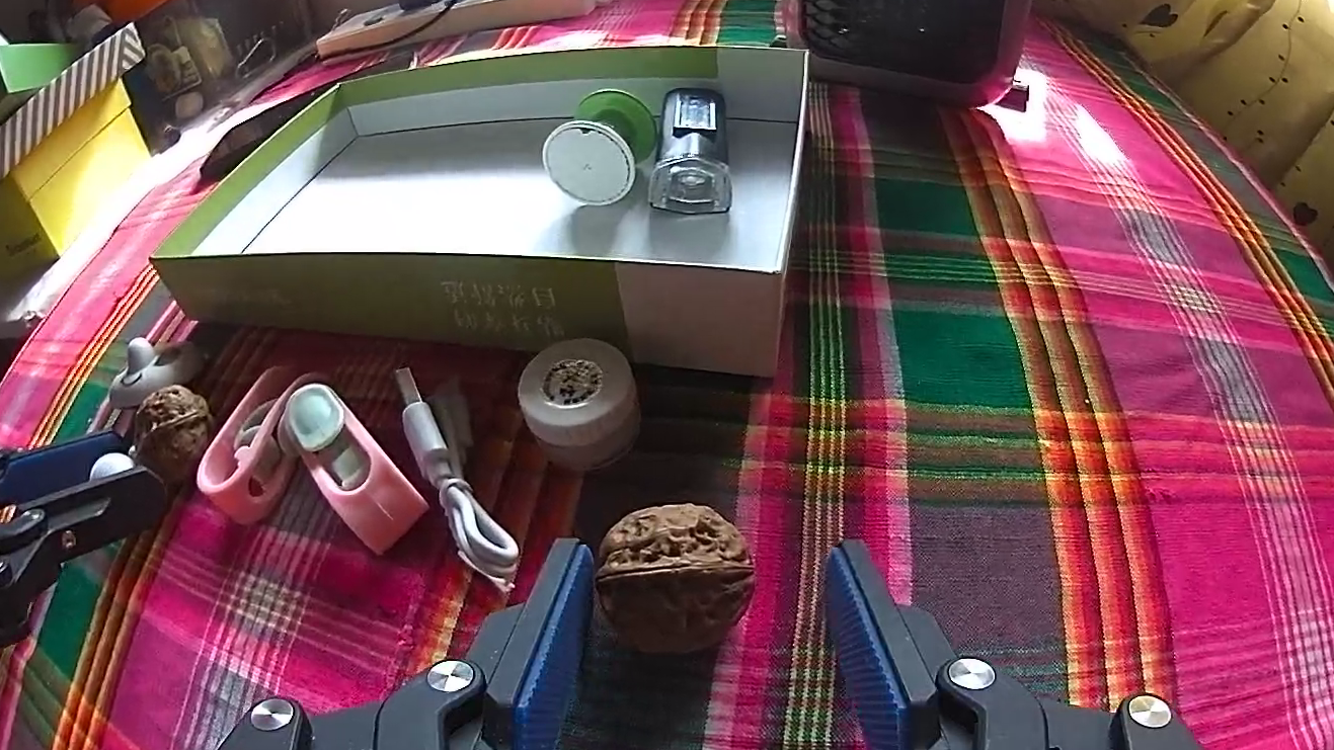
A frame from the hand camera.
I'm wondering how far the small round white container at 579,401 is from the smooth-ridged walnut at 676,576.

about 4.9 centimetres

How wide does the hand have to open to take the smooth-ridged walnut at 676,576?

about 2.9 centimetres

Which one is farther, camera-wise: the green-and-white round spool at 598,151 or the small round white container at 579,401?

the green-and-white round spool

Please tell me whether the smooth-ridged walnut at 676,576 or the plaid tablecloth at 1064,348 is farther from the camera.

the plaid tablecloth

